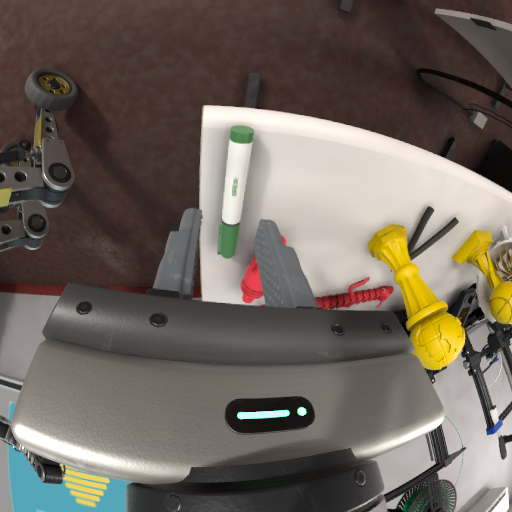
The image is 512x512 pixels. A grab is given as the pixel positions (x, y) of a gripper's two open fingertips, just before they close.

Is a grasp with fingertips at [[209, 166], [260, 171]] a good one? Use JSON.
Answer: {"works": true}

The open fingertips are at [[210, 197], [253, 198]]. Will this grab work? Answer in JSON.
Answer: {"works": true}

